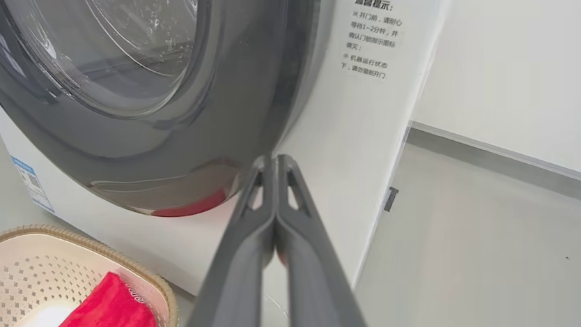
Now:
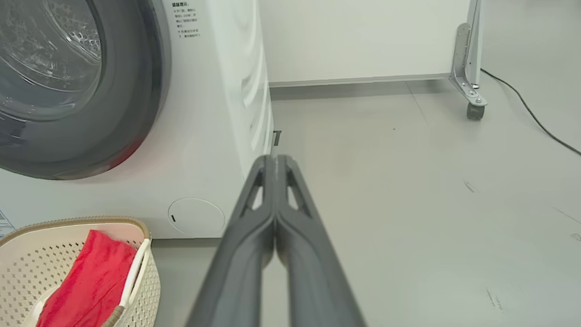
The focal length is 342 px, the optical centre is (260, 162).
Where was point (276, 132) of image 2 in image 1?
[393, 189]
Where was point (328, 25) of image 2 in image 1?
[526, 77]
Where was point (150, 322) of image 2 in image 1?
out of view
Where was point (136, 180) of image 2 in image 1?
[191, 227]
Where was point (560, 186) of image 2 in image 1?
out of view
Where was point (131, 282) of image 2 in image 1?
out of view
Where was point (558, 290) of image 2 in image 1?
out of view
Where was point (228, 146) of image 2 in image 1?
[344, 253]
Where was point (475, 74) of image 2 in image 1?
out of view
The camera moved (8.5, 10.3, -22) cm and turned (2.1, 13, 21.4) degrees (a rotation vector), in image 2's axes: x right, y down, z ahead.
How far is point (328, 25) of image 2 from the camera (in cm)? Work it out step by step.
Same point in image 1: (526, 77)
Lens distortion: too large to triangulate
Depth ≈ 102.5 cm
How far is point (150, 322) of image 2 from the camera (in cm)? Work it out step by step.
Same point in image 1: out of view, so can't triangulate
Depth ≈ 53.5 cm
